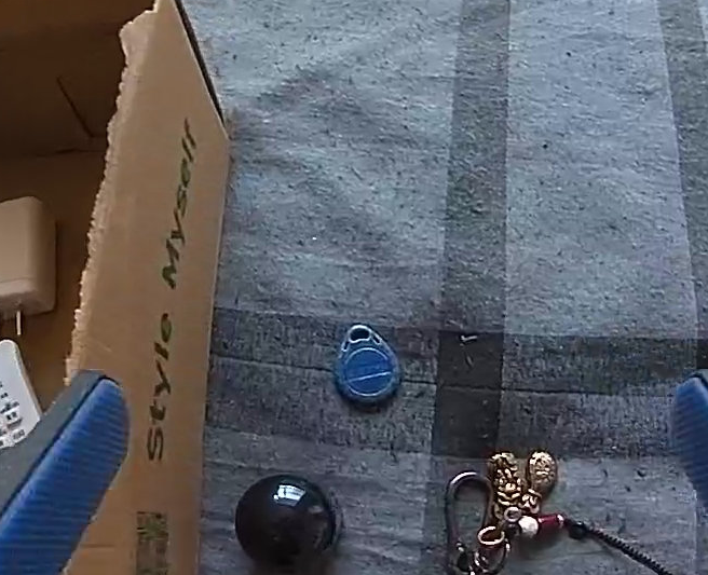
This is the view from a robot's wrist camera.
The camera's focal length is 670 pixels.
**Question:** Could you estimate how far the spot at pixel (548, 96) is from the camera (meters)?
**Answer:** Around 0.317 m.

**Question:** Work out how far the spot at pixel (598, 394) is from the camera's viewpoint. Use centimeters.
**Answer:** I'd estimate 27.1 cm.

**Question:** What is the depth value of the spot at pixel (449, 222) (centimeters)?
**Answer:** It's 29.8 cm away.

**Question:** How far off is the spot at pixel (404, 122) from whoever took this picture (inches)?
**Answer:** Roughly 12.4 in from the viewpoint.

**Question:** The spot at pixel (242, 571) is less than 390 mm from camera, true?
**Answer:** yep

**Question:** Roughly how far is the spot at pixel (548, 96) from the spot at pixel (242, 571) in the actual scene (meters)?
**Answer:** Estimated: 0.265 m.

